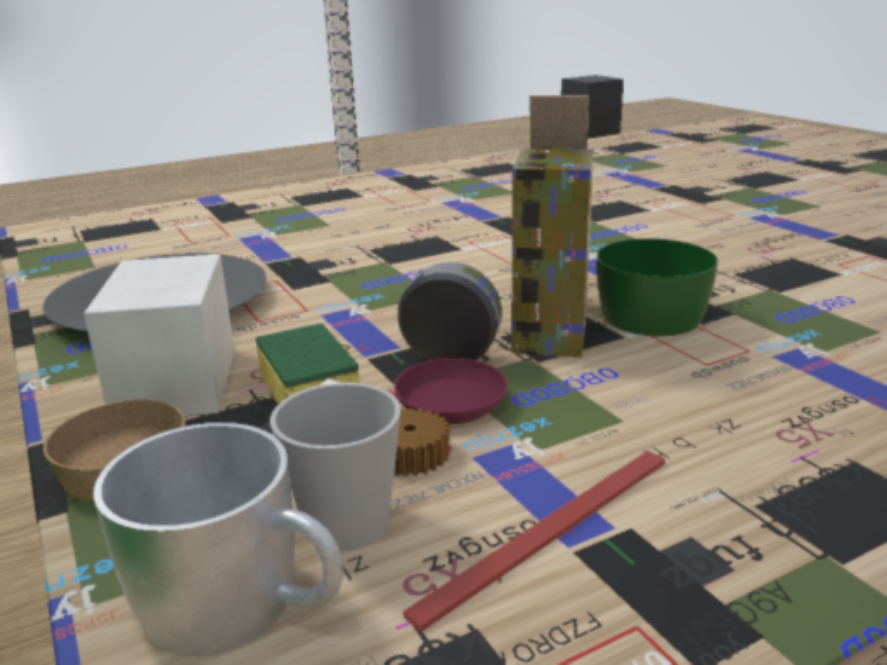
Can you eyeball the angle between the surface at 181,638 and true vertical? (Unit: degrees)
10°

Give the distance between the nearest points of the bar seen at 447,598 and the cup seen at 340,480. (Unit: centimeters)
6 centimeters

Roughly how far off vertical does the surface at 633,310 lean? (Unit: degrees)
11°

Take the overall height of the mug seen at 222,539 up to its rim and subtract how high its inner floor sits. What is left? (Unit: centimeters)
8 centimeters

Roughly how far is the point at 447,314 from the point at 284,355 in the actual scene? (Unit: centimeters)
14 centimeters

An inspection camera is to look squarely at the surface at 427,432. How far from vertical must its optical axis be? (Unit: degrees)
1°

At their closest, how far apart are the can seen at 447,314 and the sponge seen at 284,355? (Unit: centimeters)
6 centimeters

